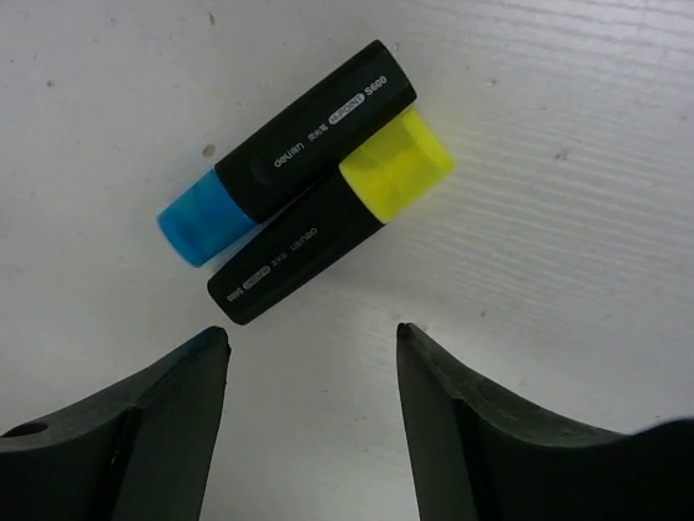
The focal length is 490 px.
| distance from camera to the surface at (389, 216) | 0.17 m. |
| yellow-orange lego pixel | Yellow-orange lego not found. |
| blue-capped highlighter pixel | (289, 156) |
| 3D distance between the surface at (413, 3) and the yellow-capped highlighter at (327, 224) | 0.08 m. |
